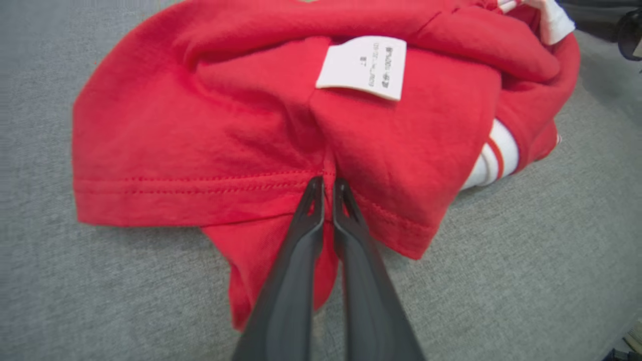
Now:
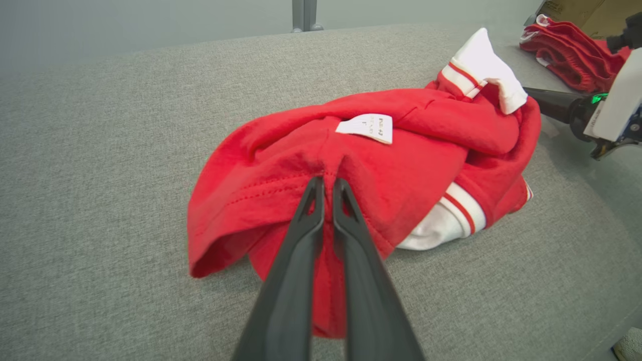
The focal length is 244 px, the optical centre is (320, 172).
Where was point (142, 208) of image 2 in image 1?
[49, 153]
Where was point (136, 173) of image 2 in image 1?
[48, 109]
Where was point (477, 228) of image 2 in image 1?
[505, 172]
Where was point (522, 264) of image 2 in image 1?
[551, 222]
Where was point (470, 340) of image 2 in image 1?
[490, 318]
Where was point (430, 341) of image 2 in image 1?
[439, 320]
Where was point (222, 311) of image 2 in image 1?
[149, 286]
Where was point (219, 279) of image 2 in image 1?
[148, 243]
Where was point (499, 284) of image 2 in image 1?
[525, 246]
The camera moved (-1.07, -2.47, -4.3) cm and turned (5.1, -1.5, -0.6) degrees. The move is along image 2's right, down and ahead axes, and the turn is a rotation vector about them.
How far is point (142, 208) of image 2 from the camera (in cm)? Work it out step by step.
Match in image 1: (49, 153)
Lens distortion: too large to triangulate
Depth by eye ≈ 15.9 cm
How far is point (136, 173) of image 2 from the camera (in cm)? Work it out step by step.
Match in image 1: (48, 109)
Lens distortion: too large to triangulate
Depth by eye ≈ 17.4 cm
